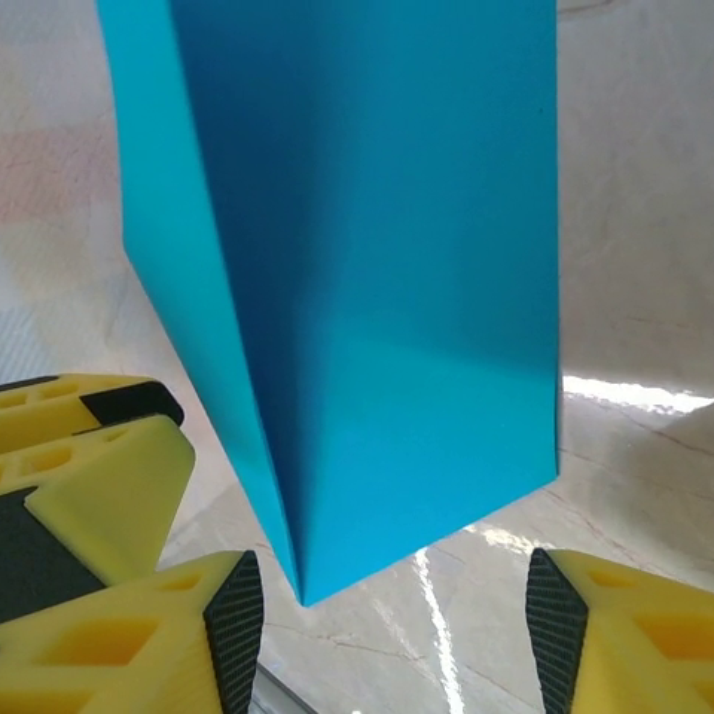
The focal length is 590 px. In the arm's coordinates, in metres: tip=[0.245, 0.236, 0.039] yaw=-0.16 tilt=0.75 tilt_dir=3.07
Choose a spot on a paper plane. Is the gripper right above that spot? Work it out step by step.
Paper plane: at (378, 268)
Spot straight below the gripper: (503, 481)
Gap right in the picture ~ -0.028 m
Gap up in the picture ~ 0.037 m
Picture right, in the arm's axes = (cos(yaw), sin(yaw)) = (cos(-0.16), sin(-0.16)) = (0.987, -0.159)
Picture up, in the arm's axes = (-sin(yaw), cos(yaw)) = (0.159, 0.987)
Move = gap right * picture right + gap up * picture up = -0.028 * (0.987, -0.159) + 0.037 * (0.159, 0.987) = (-0.022, 0.041) m
New position = tip + move = (0.245, 0.236) + (-0.022, 0.041) = (0.223, 0.277) m
Length of the move = sqrt((-0.022)**2 + 0.041**2) = 0.047 m
Lined up (within 0.02 m)? 0.047 >= 0.02, so no
